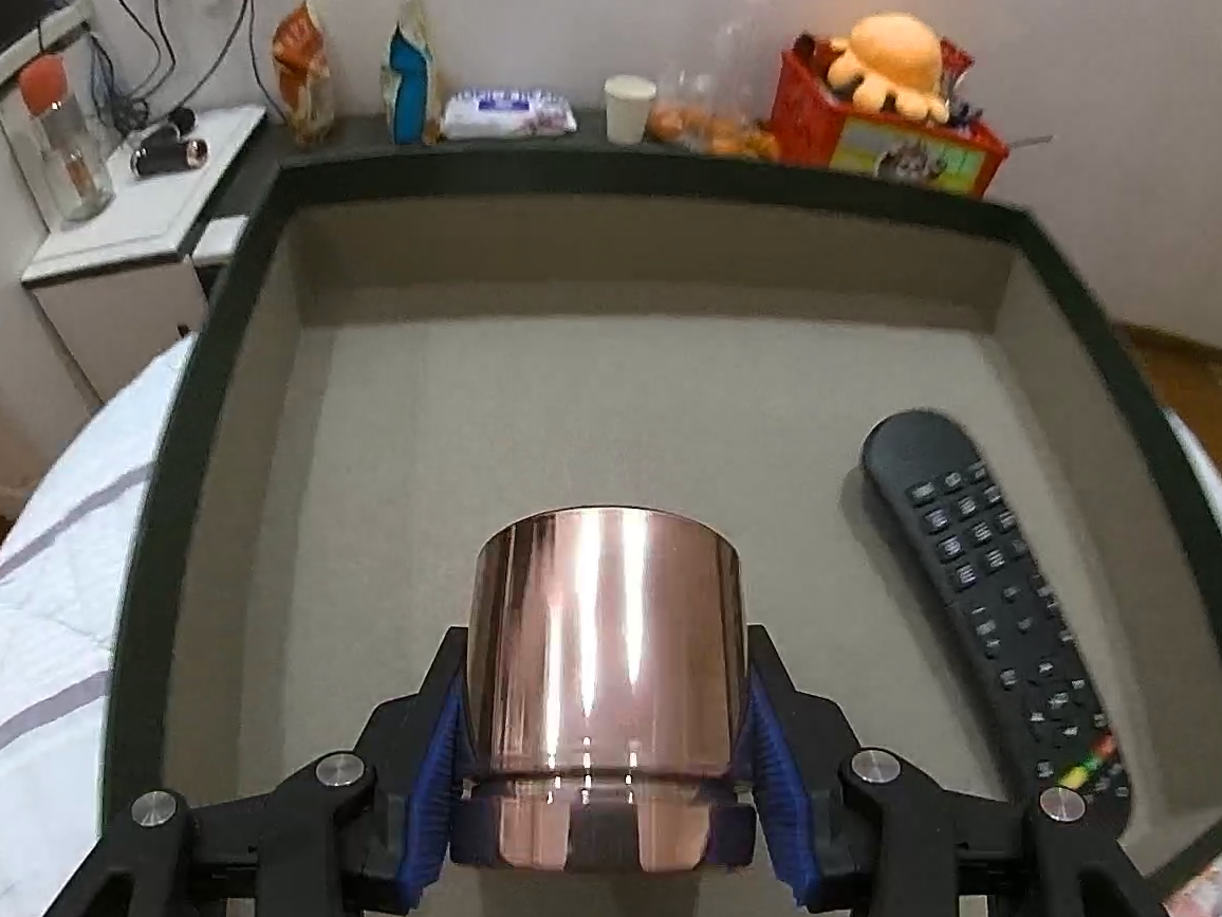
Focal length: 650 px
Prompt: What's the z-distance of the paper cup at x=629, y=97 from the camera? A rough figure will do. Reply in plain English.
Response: From the viewpoint of this photo, the paper cup at x=629, y=97 is 81 centimetres away.

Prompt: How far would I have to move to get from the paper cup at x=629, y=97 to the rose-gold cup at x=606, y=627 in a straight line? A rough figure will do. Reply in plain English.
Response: The rose-gold cup at x=606, y=627 lies at a distance from the paper cup at x=629, y=97 of about 91 centimetres.

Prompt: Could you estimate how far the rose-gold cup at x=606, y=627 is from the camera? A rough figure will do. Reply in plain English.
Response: Along the camera's viewing axis, the rose-gold cup at x=606, y=627 is 9 centimetres out.

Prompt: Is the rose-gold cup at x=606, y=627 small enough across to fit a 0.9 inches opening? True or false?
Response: false

